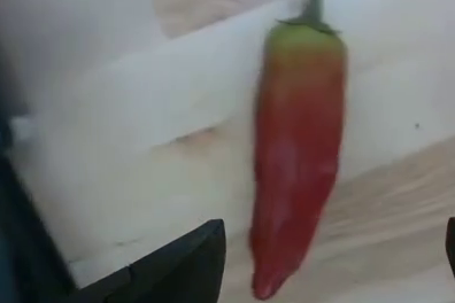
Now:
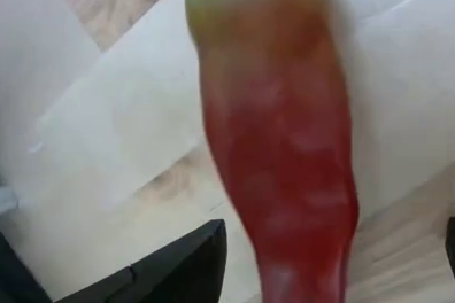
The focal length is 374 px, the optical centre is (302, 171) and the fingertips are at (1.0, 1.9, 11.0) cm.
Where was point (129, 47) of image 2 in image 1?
[192, 43]
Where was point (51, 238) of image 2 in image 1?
[61, 167]
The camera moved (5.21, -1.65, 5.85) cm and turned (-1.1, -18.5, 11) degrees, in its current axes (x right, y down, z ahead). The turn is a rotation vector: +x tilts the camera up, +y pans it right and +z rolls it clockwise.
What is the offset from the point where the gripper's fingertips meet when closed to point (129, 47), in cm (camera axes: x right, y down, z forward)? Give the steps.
In image 1: (192, 43)
Lens distortion: small
Without the rotation = (192, 43) rotated by (1.1, 18.5, -11) degrees = (293, 53)
Shift in x = 293 − 129 = 164 px
Pixels from centre = 293 − 302 = -9 px
Depth = (focal length × move right − pixels from centre × move ahead) ÷ shift = (374 × 5.21 − (-9) × 5.85) ÷ 164 = (1948.54 − (-52.65)) ÷ 164 = 2001.19 ÷ 164 = 12.2 cm
Right of the camera = (x − centre x) × depth ÷ focal length = (129 − 302) × 12.2 ÷ 374 = -5.6 cm
Down from the camera = (y − centre y) × depth ÷ focal length = (47 − 171) × 12.2 ÷ 374 = -4.0 cm
From the fingertips = (right, down, depth) − fingertips = (-5.6, -4.0, 12.2) − (1.0, 1.9, 11.0) = (-6.6, -5.9, 1.2) cm
Between the fingers? no
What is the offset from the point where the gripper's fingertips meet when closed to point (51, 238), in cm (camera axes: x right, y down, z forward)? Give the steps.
In image 1: (61, 167)
Lens distortion: small
Without the rotation = (61, 167) rotated by (1.1, 18.5, -11) degrees = (209, 190)
Shift in x = 209 − 51 = 158 px
Pixels from centre = 209 − 302 = -93 px
Depth = (focal length × move right − pixels from centre × move ahead) ÷ shift = (374 × 5.21 − (-93) × 5.85) ÷ 158 = (1948.54 − (-544.05)) ÷ 158 = 2492.59 ÷ 158 = 15.8 cm
Right of the camera ≈ -10.8 cm
Down from the camera ≈ 2.9 cm
From the fingertips = (right, down, depth) − fingertips = (-10.8, 2.9, 15.8) − (1.0, 1.9, 11.0) = (-11.8, 1.0, 4.8) cm
Between the fingers? no
